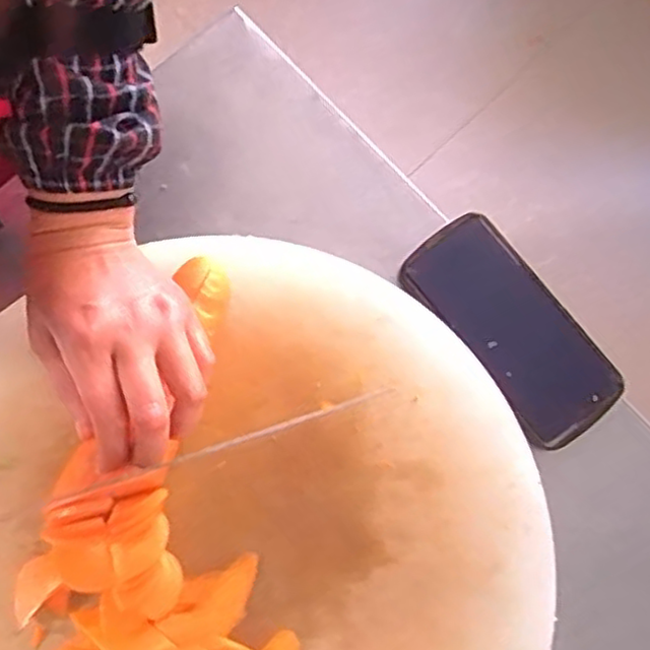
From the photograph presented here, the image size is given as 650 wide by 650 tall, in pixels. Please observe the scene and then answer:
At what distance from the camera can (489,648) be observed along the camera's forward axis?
430 millimetres

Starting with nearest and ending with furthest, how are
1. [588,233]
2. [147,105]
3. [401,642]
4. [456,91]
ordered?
[147,105]
[401,642]
[456,91]
[588,233]

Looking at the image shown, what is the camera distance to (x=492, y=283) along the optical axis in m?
0.49

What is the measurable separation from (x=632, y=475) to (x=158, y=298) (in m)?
0.34

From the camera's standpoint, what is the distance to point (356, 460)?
448 millimetres

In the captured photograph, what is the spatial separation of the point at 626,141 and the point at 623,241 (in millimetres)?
319

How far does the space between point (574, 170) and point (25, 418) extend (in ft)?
4.42

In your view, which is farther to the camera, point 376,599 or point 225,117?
point 225,117

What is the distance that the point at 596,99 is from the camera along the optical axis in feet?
4.72

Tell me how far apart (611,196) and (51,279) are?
4.759ft

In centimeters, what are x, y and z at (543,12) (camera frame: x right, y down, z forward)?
(42.1, -60.0, 133.5)

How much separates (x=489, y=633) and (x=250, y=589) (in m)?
0.15

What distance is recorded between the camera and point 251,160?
1.652 ft

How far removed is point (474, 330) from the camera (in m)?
0.49

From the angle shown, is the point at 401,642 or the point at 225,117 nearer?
the point at 401,642

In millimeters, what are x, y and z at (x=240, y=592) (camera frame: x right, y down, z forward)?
(-50, 159, 414)

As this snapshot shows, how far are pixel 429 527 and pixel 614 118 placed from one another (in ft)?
4.19

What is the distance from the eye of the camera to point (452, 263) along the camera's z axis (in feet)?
1.60

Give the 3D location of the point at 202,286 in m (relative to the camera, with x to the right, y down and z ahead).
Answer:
(-0.075, -0.023, 0.425)

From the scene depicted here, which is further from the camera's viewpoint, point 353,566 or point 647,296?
point 647,296

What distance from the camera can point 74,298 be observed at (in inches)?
14.33

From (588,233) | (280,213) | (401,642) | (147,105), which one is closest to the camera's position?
(147,105)

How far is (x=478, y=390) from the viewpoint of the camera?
0.45 metres
